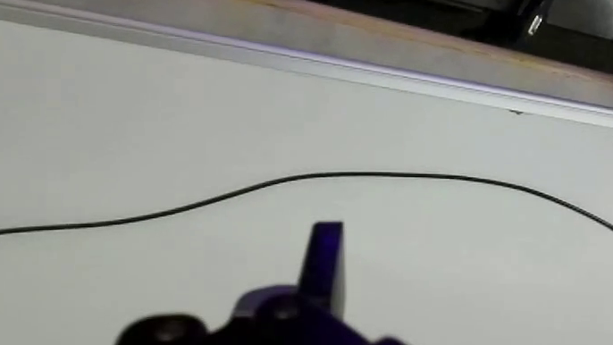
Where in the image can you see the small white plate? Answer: I'd need a view that shows the small white plate, and this one doesn't.
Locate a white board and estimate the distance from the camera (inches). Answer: [101, 119], 22.3 in
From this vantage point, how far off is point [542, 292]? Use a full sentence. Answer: The distance between the camera and point [542, 292] comes out to 24.9 in.
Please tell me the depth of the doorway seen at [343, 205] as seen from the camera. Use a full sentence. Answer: This image doesn't seem to have a doorway in it.
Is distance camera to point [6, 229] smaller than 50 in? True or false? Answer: True.
